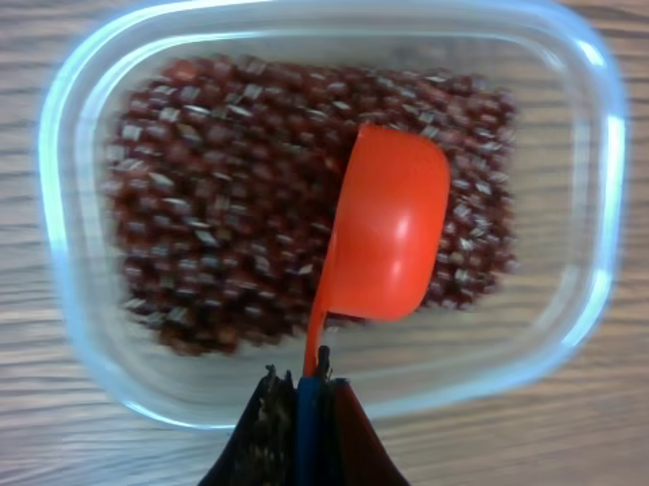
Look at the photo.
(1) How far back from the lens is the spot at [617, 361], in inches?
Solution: 9 inches
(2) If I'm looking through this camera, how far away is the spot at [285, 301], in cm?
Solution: 15 centimeters
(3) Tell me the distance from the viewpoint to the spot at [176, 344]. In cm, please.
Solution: 15 centimeters
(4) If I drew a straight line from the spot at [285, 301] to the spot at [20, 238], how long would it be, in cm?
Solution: 11 centimeters
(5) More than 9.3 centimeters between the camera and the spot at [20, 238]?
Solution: yes
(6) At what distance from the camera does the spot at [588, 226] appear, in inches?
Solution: 9 inches
